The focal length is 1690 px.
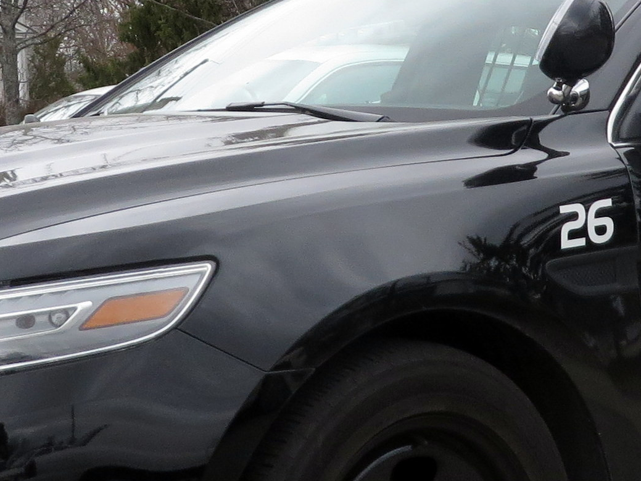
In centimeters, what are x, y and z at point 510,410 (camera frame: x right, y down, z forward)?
(32, 29, 285)

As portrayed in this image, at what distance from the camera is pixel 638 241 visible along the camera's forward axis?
3103 millimetres

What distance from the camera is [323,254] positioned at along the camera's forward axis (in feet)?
8.73

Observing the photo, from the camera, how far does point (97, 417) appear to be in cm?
240

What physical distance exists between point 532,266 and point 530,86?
0.51 m

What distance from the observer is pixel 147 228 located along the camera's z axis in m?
2.56

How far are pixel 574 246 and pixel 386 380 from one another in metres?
0.52

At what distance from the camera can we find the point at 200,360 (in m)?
2.48

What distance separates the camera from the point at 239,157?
2860 millimetres

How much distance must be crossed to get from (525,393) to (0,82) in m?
43.7

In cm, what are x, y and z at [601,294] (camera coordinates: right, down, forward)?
(50, 10, 302)

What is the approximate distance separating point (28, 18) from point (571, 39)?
121ft

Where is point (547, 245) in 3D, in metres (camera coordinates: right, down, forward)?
(0.40, 0.01, 2.95)

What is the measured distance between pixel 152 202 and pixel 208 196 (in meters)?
0.10

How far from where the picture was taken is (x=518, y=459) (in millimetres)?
2869

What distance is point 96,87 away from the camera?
27953mm

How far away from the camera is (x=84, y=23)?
3518cm

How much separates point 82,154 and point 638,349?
1.06m
